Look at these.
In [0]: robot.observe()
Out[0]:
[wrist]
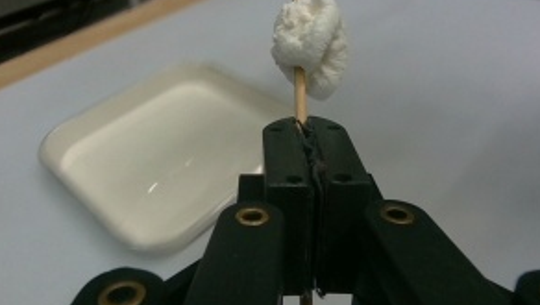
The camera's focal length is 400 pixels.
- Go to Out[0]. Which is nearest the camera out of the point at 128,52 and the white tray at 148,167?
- Pretty sure it's the white tray at 148,167.
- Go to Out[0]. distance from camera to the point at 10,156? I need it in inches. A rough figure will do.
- Around 12 inches.
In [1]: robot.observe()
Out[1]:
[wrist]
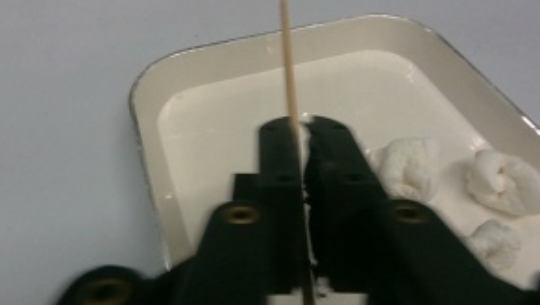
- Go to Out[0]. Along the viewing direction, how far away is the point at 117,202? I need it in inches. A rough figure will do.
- About 10 inches.
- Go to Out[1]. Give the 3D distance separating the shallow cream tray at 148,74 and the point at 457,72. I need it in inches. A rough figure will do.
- About 6 inches.
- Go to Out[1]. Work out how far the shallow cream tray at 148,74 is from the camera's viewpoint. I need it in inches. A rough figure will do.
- 7 inches.
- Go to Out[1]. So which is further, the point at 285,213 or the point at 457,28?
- The point at 457,28 is farther.
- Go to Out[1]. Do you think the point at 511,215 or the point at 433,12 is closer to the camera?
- The point at 511,215 is nearer the lens.
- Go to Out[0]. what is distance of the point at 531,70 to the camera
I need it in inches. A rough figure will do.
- 13 inches.
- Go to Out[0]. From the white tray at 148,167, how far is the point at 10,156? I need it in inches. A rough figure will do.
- Somewhere around 4 inches.
